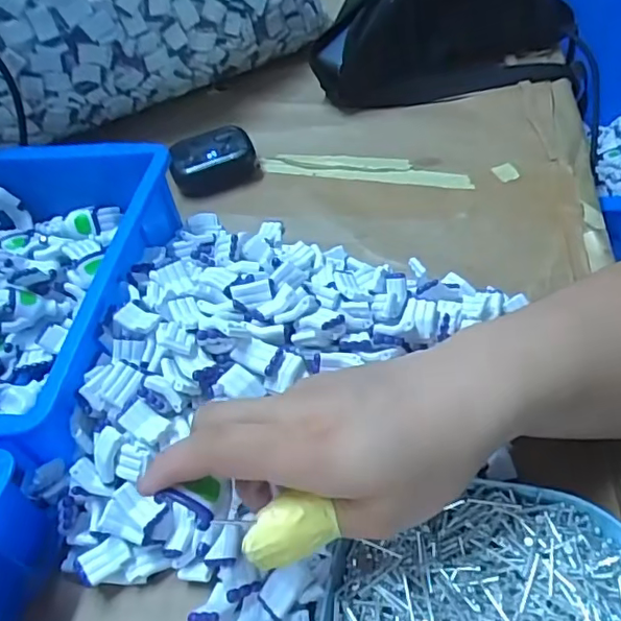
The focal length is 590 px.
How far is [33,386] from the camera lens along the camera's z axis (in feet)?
1.240

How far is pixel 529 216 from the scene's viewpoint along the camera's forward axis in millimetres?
442

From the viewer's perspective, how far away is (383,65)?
0.545 metres

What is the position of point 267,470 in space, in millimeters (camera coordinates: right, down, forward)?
(-17, 62, 229)

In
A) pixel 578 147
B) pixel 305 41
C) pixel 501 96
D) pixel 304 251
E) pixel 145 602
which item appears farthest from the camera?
pixel 305 41

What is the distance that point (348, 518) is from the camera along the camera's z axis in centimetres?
23.4

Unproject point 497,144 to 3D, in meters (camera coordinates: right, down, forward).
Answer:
(0.160, -0.142, 0.505)

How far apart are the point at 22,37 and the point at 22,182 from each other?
0.116 meters

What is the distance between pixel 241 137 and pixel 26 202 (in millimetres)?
188

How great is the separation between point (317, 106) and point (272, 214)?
15.7cm

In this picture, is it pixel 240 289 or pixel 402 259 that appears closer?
pixel 240 289

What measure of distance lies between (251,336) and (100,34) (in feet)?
1.077

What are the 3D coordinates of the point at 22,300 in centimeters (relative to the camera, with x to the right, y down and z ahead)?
(-19.6, -0.7, 40.0)

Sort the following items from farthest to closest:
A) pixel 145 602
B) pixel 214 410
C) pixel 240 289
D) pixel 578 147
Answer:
pixel 578 147, pixel 240 289, pixel 145 602, pixel 214 410

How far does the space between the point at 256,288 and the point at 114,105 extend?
0.324 metres

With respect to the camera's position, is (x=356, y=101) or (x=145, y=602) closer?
(x=145, y=602)

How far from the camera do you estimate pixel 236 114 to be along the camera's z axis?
23.45 inches

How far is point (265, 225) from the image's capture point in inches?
18.32

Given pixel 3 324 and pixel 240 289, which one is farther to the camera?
pixel 3 324

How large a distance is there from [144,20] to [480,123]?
306 millimetres

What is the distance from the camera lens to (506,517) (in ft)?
0.900

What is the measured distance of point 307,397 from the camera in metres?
0.241

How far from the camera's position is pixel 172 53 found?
54.0cm
